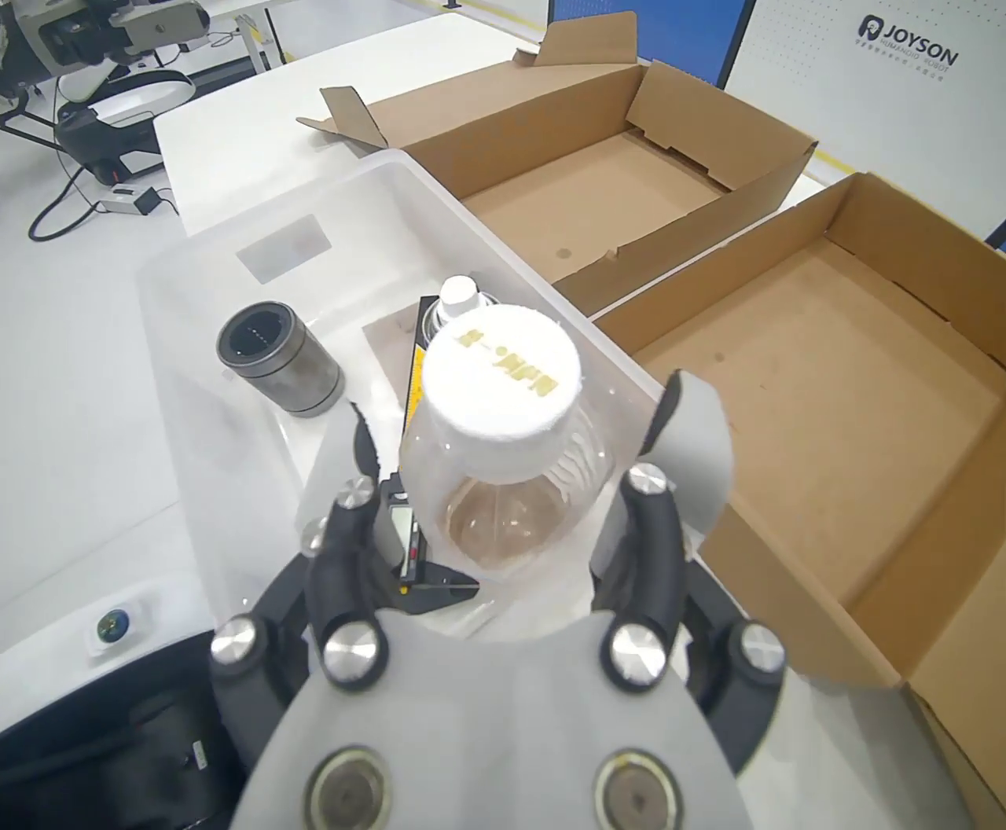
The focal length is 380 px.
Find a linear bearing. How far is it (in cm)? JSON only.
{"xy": [279, 357], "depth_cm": 22.8}
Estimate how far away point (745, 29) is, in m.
1.716
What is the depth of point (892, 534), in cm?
21.6
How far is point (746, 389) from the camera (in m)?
0.268
